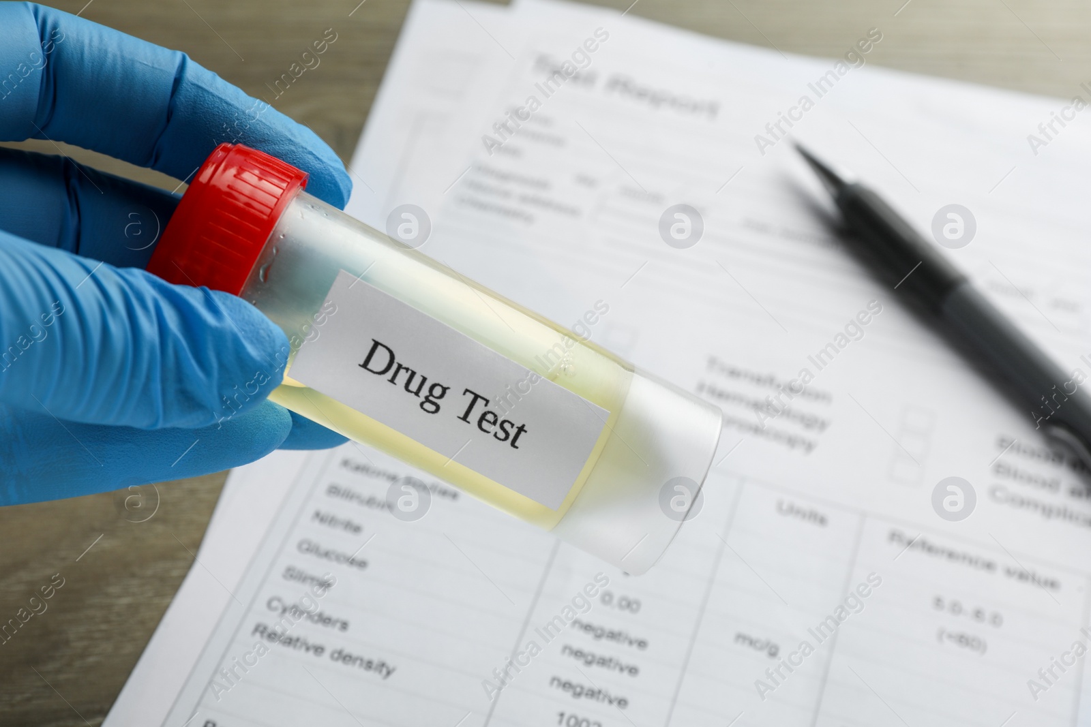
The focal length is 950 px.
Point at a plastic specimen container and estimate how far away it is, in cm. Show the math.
Location: (445, 366)
Endpoints: (179, 205), (681, 510)
Span in pixels = √((681 − 179)² + (510 − 205)²) = 587 px
Actual span ≈ 9.4 cm
Depth = focal length × actual span / span in pixels = 950 × 9.4 / 587 = 15.2 cm
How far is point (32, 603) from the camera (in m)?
0.19
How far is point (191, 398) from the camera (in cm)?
15.9
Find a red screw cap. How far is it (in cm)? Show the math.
Location: (225, 218)
Endpoints: (174, 283), (274, 157)
Span in pixels = √((274 − 174)² + (283 − 157)²) = 161 px
Actual span ≈ 2.5 cm
Depth = focal length × actual span / span in pixels = 950 × 2.5 / 161 = 14.8 cm
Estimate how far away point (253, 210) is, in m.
0.15
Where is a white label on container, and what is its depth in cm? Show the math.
Location: (450, 392)
Endpoints: (323, 325), (585, 462)
Span in pixels = √((585 − 323)² + (462 − 325)²) = 296 px
Actual span ≈ 4.7 cm
Depth = focal length × actual span / span in pixels = 950 × 4.7 / 296 = 15.1 cm
